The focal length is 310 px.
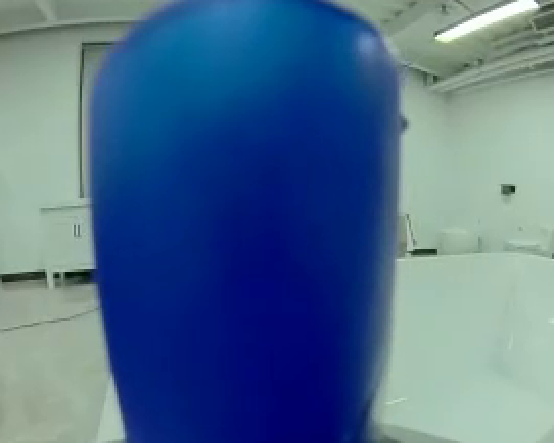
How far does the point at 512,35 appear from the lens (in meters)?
2.828

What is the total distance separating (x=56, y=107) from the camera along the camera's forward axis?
2733mm

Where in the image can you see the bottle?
(244,268)

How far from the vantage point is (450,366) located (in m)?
0.908

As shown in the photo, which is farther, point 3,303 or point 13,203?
point 13,203

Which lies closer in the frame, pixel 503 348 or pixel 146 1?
pixel 503 348

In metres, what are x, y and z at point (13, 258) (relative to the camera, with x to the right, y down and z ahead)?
(-2.697, 0.274, 2.600)

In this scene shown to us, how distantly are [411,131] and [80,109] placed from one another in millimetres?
4020

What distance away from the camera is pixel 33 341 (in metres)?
1.368

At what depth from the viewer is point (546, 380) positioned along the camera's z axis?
774mm

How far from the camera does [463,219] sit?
13.239ft

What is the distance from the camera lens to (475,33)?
9.941 ft

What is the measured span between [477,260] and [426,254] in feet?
11.885

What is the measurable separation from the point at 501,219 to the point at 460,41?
225.4 centimetres

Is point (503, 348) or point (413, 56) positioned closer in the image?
point (503, 348)

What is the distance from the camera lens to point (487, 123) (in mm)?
3658

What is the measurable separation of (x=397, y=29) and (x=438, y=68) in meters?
1.255

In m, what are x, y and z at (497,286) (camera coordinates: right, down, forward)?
(0.892, 0.235, 1.068)
